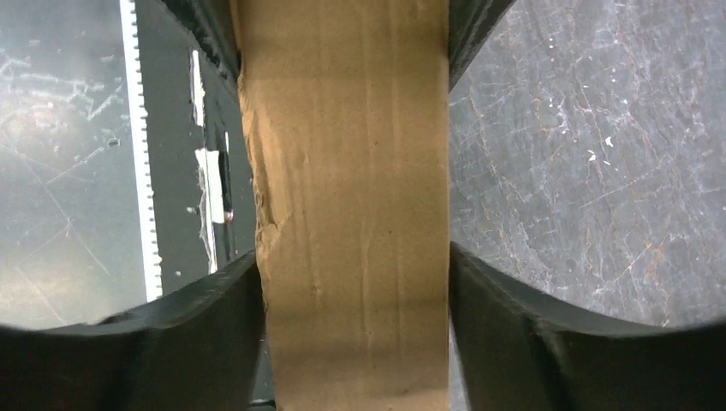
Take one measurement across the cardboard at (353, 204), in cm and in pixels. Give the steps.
Real size ≈ 5.9 cm
Edges: (257, 205), (448, 204)
Apparent size = sqrt((448 - 257)^2 + (205 - 204)^2) = 191 px
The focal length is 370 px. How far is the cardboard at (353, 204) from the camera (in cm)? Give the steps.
Distance = focal length * real size / apparent size = 370 * 5.9 / 191 = 11.4 cm
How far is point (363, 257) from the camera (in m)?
0.117
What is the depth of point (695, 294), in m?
0.405
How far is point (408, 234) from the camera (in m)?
0.116
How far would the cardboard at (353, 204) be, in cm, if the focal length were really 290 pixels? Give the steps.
Distance = focal length * real size / apparent size = 290 * 5.9 / 191 = 9.0 cm
